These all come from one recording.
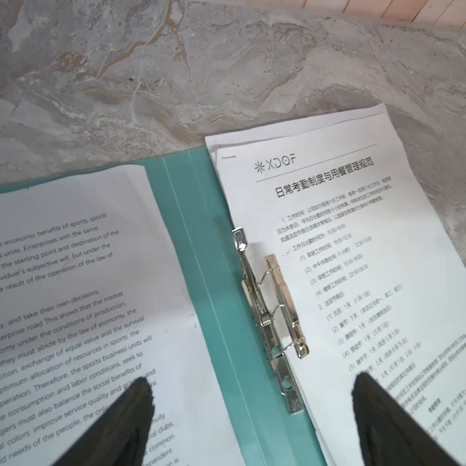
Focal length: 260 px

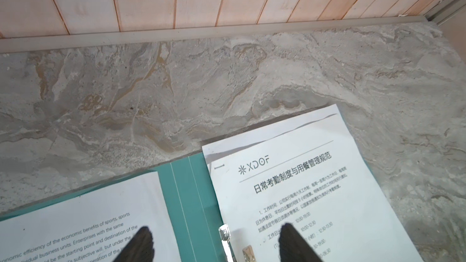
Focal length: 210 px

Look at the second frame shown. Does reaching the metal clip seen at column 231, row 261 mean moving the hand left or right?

Right.

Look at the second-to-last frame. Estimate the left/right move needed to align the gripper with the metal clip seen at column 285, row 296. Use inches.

Right by 1.0 in.

